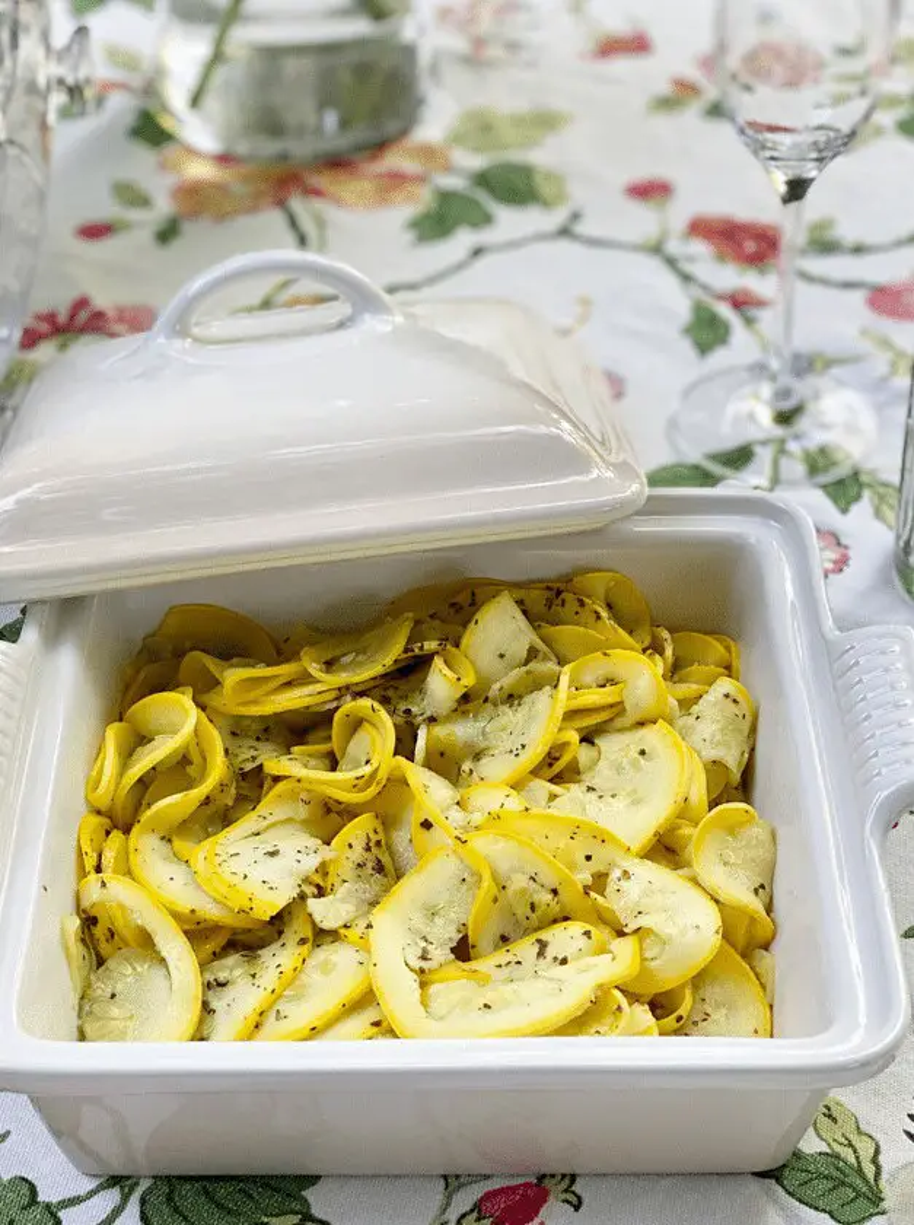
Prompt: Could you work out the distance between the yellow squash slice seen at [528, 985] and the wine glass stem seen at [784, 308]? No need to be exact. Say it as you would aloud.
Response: Thirty-three centimetres

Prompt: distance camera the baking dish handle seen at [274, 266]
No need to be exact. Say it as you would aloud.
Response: Seventy-three centimetres

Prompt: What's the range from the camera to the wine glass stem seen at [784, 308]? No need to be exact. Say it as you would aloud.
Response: Eighty-six centimetres

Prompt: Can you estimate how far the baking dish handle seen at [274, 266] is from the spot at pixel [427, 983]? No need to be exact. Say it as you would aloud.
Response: Twenty-four centimetres

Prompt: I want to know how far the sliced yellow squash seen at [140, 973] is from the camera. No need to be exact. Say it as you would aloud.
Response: Sixty-six centimetres

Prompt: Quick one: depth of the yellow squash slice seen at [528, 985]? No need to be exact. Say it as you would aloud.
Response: Sixty-three centimetres

